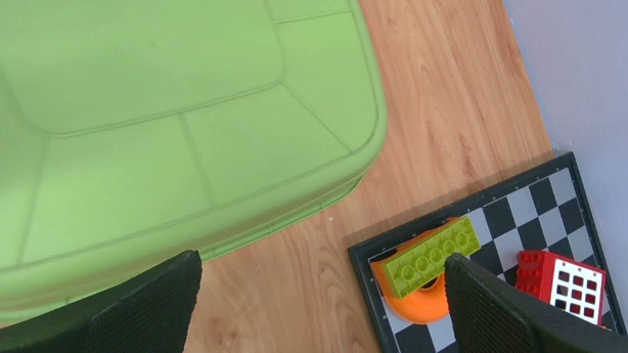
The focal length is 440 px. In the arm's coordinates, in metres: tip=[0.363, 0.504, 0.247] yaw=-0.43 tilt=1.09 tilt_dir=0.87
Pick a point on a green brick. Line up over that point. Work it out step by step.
Green brick: pixel (416, 266)
Going straight down, the gripper lands at: (228, 265)
Offset right in the image ≈ 0.163 m
Offset up in the image ≈ 0.000 m
Image right, in the arm's axes = (cos(yaw), sin(yaw)) = (cos(-0.43), sin(-0.43)) = (0.909, -0.417)
Image up, in the arm's axes = (-sin(yaw), cos(yaw)) = (0.417, 0.909)
Move = offset right × image right + offset up × image up = 0.163 × (0.909, -0.417) + 0.000 × (0.417, 0.909) = (0.148, -0.068) m
Goal = tip + move = (0.363, 0.504) + (0.148, -0.068) = (0.511, 0.436) m
Distance to move = √(0.148² + (-0.068)²) = 0.163 m
Lined up to begin with (within 0.02 m)? 0.163 ≥ 0.02, so no
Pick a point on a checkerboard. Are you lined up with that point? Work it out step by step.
Checkerboard: pixel (528, 214)
Going straight down, the gripper lands at: (228, 265)
Offset right in the image ≈ 0.330 m
Offset up in the image ≈ 0.057 m
Image right, in the arm's axes = (cos(yaw), sin(yaw)) = (cos(-0.43), sin(-0.43)) = (0.909, -0.417)
Image up, in the arm's axes = (-sin(yaw), cos(yaw)) = (0.417, 0.909)
Move = offset right × image right + offset up × image up = 0.330 × (0.909, -0.417) + 0.057 × (0.417, 0.909) = (0.324, -0.086) m
Goal = tip + move = (0.363, 0.504) + (0.324, -0.086) = (0.687, 0.418) m
Distance to move = √(0.324² + (-0.086)²) = 0.335 m
Lined up (within 0.02 m)? 0.335 ≥ 0.02, so no
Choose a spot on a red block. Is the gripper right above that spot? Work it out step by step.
Red block: pixel (561, 280)
Going straight down, the gripper lands at: (228, 265)
Offset right in the image ≈ 0.336 m
Offset up in the image ≈ -0.014 m
Image right, in the arm's axes = (cos(yaw), sin(yaw)) = (cos(-0.43), sin(-0.43)) = (0.909, -0.417)
Image up, in the arm's axes = (-sin(yaw), cos(yaw)) = (0.417, 0.909)
Move = offset right × image right + offset up × image up = 0.336 × (0.909, -0.417) + (-0.014) × (0.417, 0.909) = (0.300, -0.153) m
Goal = tip + move = (0.363, 0.504) + (0.300, -0.153) = (0.663, 0.351) m
Distance to move = √(0.300² + (-0.153)²) = 0.337 m
Lined up (within 0.02 m)? 0.337 ≥ 0.02, so no
